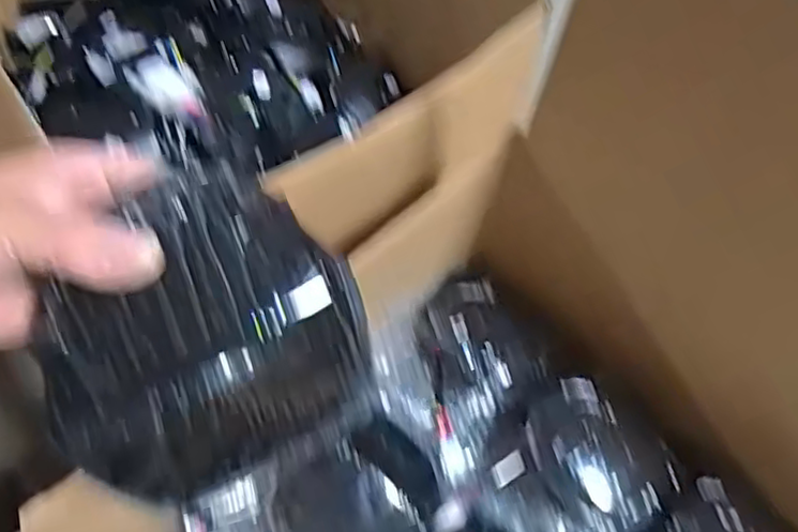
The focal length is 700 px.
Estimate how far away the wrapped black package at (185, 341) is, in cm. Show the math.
Opposite edges: (59, 451), (345, 260)
Real size ~ 13.6 cm
Size in pixels = sqrt((345 - 59)**2 + (451 - 260)**2) = 344 px
Depth = focal length * real size / size in pixels = 700 * 13.6 / 344 = 27.7 cm
